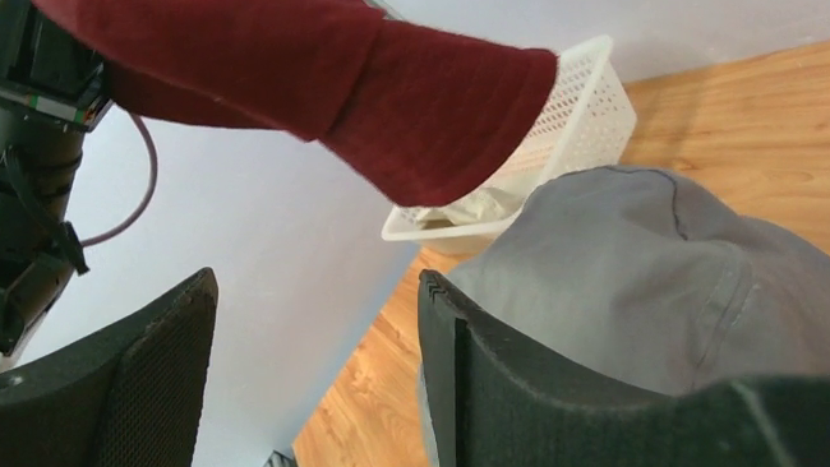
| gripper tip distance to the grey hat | 11.7 cm |
